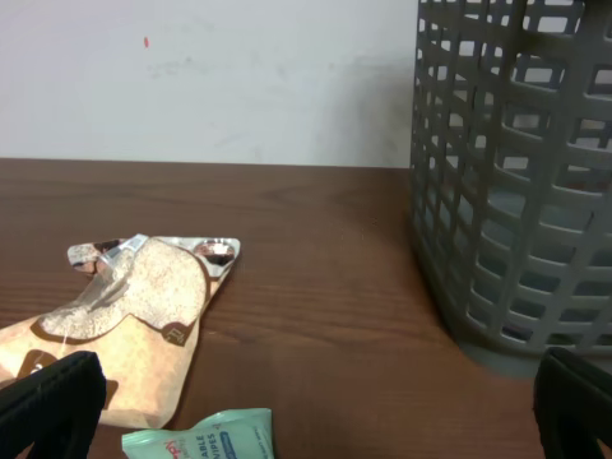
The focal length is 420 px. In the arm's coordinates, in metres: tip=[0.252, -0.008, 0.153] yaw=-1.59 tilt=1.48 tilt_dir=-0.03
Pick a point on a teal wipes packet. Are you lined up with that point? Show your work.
Teal wipes packet: pixel (232, 435)
Going straight down, the gripper lands: below the image
Gap right in the image ≈ -0.031 m
Gap up in the image ≈ 0.070 m
Image right, in the arm's axes = (cos(yaw), sin(yaw)) = (cos(-1.59), sin(-1.59)) = (-0.019, -1.000)
Image up, in the arm's axes = (-sin(yaw), cos(yaw)) = (1.000, -0.019)
Move = gap right × image right + gap up × image up = -0.031 × (-0.019, -1.000) + 0.070 × (1.000, -0.019) = (0.071, 0.030) m
Target = tip + move = (0.252, -0.008) + (0.071, 0.030) = (0.323, 0.022) m
Distance to move = √(0.071² + 0.030²) = 0.077 m
Lined up (within 0.02 m)? 0.077 ≥ 0.02, so no
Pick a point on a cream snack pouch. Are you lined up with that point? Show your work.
Cream snack pouch: pixel (130, 320)
Going straight down, the gripper lands: below the image
Gap right in the image ≈ -0.121 m
Gap up in the image ≈ 0.166 m
Image right, in the arm's axes = (cos(yaw), sin(yaw)) = (cos(-1.59), sin(-1.59)) = (-0.019, -1.000)
Image up, in the arm's axes = (-sin(yaw), cos(yaw)) = (1.000, -0.019)
Move = gap right × image right + gap up × image up = -0.121 × (-0.019, -1.000) + 0.166 × (1.000, -0.019) = (0.168, 0.118) m
Target = tip + move = (0.252, -0.008) + (0.168, 0.118) = (0.420, 0.110) m
Distance to move = √(0.168² + 0.118²) = 0.205 m
Lined up (within 0.02 m)? 0.205 ≥ 0.02, so no
